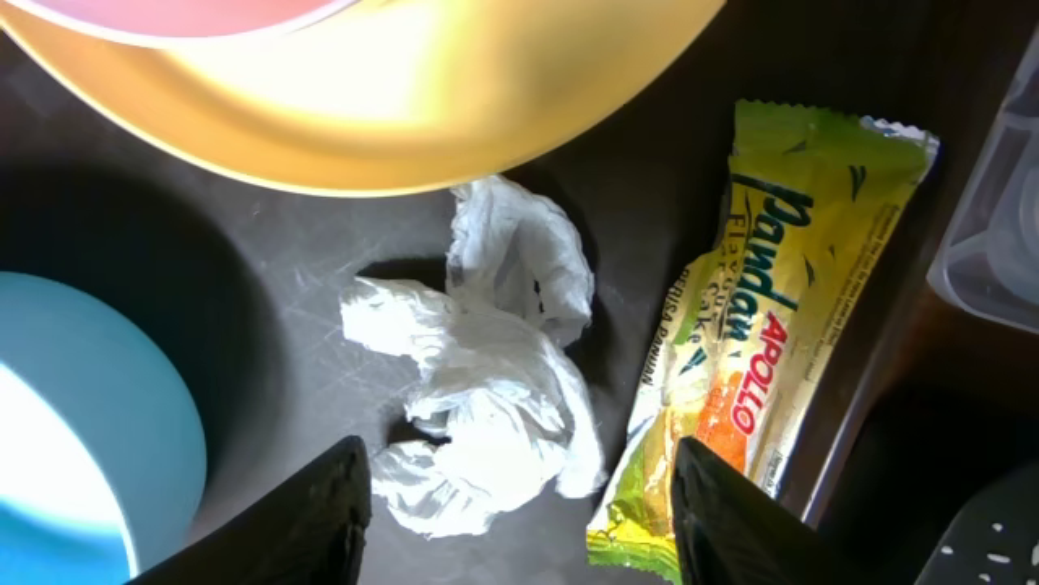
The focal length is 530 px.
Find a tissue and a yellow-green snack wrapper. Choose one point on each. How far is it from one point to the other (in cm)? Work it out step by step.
Tissue: at (487, 398), depth ≈ 12.7 cm
Yellow-green snack wrapper: at (762, 325), depth ≈ 12.8 cm
Offset across the image ≈ 6.9 cm
Depth offset = 12.8 − 12.7 = 0.1 cm
Total distance = √(offset across the image² + depth offset²) = √(6.9² + 0.1²) = 6.9 cm
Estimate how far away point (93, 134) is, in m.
0.14
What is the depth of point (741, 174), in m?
0.12
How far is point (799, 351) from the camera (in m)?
0.13
